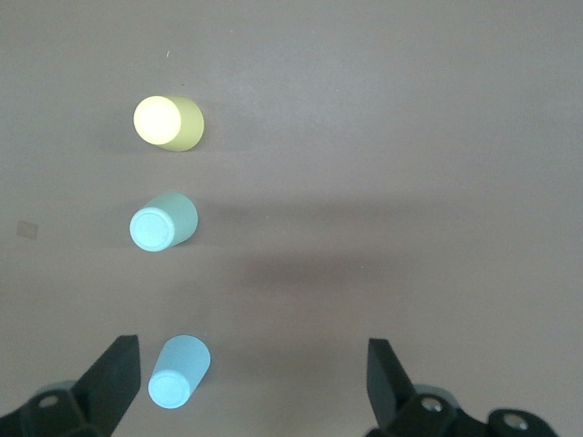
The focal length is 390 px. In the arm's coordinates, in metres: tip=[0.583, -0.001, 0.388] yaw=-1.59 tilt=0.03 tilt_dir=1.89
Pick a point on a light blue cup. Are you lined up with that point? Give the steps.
Light blue cup: at (181, 367)
Spot straight below the gripper: (281, 213)
Error right in the picture ≈ -0.137 m
Error up in the picture ≈ -0.204 m
Picture right, in the arm's axes = (cos(yaw), sin(yaw)) = (cos(-1.59), sin(-1.59)) = (-0.019, -1.000)
Picture up, in the arm's axes = (-sin(yaw), cos(yaw)) = (1.000, -0.019)
Move = error right × picture right + error up × picture up = -0.137 × (-0.019, -1.000) + (-0.204) × (1.000, -0.019) = (-0.201, 0.141) m
Goal = tip + move = (0.583, -0.001) + (-0.201, 0.141) = (0.382, 0.140) m
Length of the move = √((-0.201)² + 0.141²) = 0.246 m
Lined up (within 0.02 m)? 0.246 ≥ 0.02, so no
